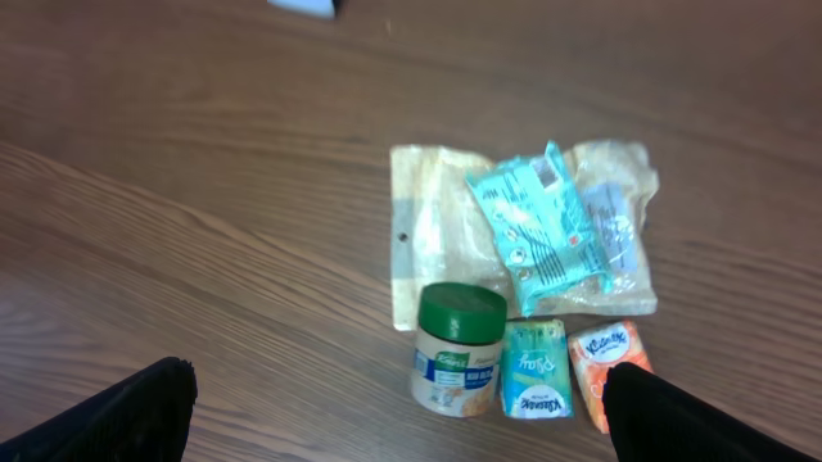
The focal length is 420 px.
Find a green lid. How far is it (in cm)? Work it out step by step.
Pixel: (464, 309)
Endpoints: (420, 307), (505, 319)
Span in the image = √((505 − 420)² + (319 − 307)²) = 86 px
True span ≈ 6.1 cm
Distance from the camera = focal length × true span ÷ span in the image = 420 × 6.1 ÷ 86 = 29.8 cm
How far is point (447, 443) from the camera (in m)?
0.35
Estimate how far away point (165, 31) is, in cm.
45.7
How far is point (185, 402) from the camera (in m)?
0.09
